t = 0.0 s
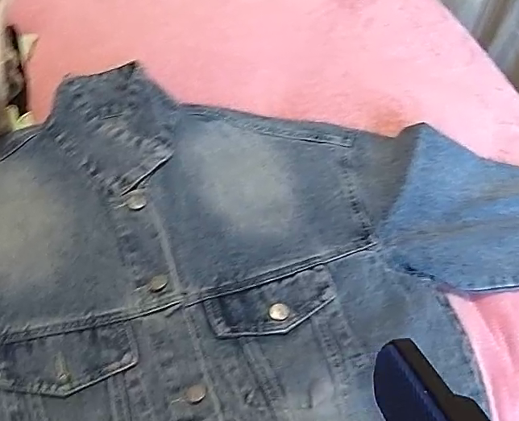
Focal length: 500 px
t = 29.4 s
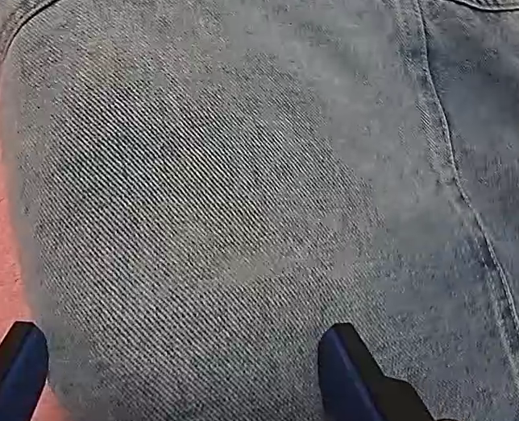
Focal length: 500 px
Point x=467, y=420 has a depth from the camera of 12.9 cm.
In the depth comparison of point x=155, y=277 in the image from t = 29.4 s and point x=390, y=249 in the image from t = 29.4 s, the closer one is point x=155, y=277 in the image from t = 29.4 s.
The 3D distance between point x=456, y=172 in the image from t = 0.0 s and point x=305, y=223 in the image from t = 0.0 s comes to 21.9 cm.
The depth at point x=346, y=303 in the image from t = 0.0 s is 48.7 cm.
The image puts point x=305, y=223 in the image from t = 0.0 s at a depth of 53.2 cm.
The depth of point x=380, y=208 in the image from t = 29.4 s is 14.4 cm.
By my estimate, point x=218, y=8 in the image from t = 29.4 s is 15.1 cm from the camera.
